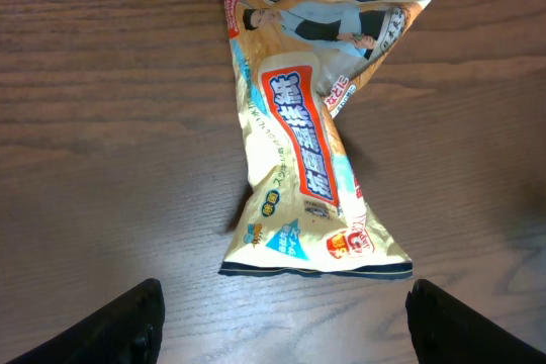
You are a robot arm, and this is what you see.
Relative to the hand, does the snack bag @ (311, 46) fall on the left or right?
I'd say right.
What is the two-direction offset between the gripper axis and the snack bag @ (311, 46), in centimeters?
The gripper should go 1.5 centimeters right and 6.1 centimeters up.
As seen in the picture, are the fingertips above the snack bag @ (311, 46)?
No.
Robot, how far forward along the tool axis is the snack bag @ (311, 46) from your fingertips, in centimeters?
Roughly 11.3 centimeters.
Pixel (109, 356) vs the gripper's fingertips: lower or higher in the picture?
In the picture, pixel (109, 356) appears lower than the gripper's fingertips.
